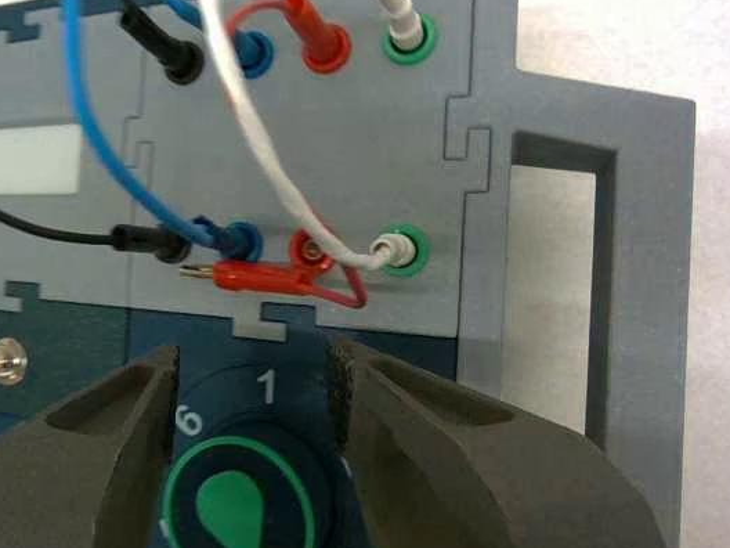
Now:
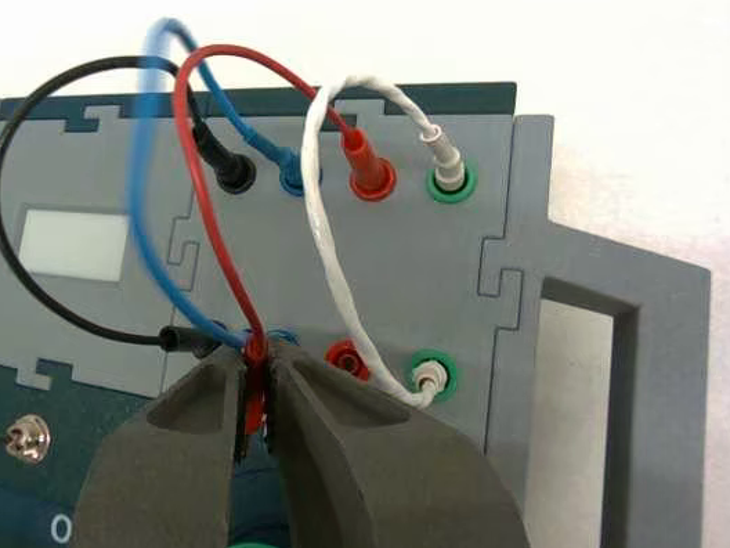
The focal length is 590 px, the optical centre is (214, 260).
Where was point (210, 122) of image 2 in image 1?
[151, 11]
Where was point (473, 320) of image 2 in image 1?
[439, 186]
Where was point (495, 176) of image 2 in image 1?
[458, 27]
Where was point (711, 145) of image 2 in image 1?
out of view
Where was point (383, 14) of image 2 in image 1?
out of view
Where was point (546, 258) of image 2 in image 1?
[516, 111]
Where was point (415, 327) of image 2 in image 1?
[379, 201]
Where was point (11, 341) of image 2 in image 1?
out of view
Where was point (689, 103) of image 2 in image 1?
out of view
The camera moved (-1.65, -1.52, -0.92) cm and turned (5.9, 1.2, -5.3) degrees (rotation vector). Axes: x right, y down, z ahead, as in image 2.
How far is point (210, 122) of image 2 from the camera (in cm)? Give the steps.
Match in image 1: (151, 11)
Lens distortion: small
Corrected for the turn = (151, 11) rotated by (-5.9, -1.2, 5.3) degrees = (161, 74)
Parallax in x = 161 - 210 = -49 px
Pixels from centre = 161 - 214 = -53 px
Depth = (focal length * move right - pixels from centre * move ahead) / parallax = (590 * (-1.65) - (-53) * (-0.92)) / (-49) = (-973.5 - 48.76) / (-49) = -1022.26 / (-49) = 20.9 cm
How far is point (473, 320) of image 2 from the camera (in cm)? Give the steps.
Match in image 1: (439, 186)
Lens distortion: small
Corrected for the turn = (439, 186) rotated by (-5.9, -1.2, 5.3) degrees = (427, 268)
Parallax in y = 268 - 320 = -52 px
Pixels from centre = 268 - 260 = 8 px
Depth = (focal length * move down - pixels from centre * move ahead) / parallax = (590 * (-1.52) - 8 * (-0.92)) / (-52) = (-896.8 - (-7.36)) / (-52) = -889.44 / (-52) = 17.1 cm
